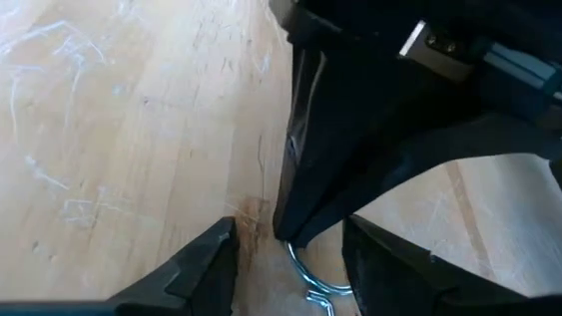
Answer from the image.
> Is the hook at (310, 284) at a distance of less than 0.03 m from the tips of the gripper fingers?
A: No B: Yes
B
